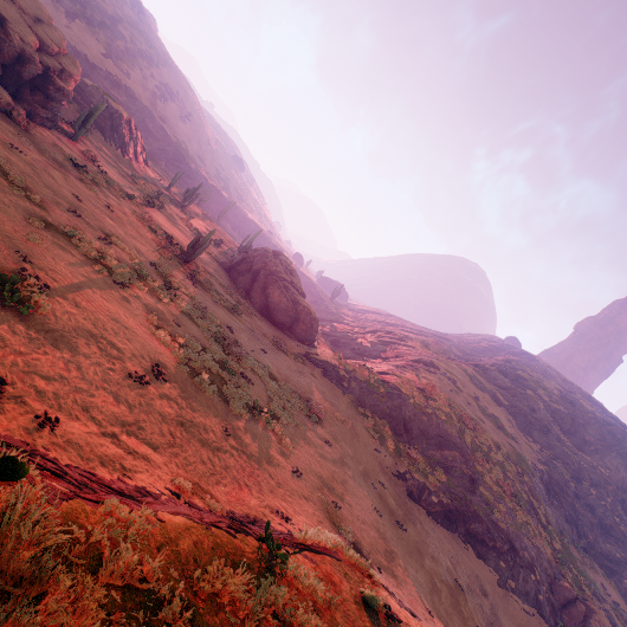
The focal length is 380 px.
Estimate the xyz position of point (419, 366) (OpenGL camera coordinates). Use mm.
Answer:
(11786, -5962, -43703)

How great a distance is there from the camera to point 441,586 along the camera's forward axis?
17520mm

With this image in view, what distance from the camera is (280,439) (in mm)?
15558

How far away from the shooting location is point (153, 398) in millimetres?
10446

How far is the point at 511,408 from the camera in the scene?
5141 cm

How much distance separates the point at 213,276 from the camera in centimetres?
2857

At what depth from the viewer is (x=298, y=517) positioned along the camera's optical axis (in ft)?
38.1

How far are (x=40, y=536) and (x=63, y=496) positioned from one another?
70cm

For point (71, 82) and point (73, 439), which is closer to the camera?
point (73, 439)

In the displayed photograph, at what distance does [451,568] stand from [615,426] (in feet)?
190

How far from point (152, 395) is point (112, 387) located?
4.30ft

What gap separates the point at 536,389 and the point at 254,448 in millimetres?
58387

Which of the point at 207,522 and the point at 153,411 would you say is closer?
the point at 207,522

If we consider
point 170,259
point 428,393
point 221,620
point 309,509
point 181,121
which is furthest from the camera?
point 181,121

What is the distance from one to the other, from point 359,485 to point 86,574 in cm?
1746

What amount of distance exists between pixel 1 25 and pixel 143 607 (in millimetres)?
28551

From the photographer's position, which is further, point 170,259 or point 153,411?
point 170,259

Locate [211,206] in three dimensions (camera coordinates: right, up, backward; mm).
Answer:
(-19521, 20165, -70237)

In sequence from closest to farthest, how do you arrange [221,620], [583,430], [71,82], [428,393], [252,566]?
[221,620] < [252,566] < [71,82] < [428,393] < [583,430]

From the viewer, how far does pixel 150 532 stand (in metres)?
3.99

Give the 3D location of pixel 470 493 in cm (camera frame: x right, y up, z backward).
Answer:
(1115, -1299, -2801)

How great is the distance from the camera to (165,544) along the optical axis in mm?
3964

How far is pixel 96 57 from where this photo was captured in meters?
55.4
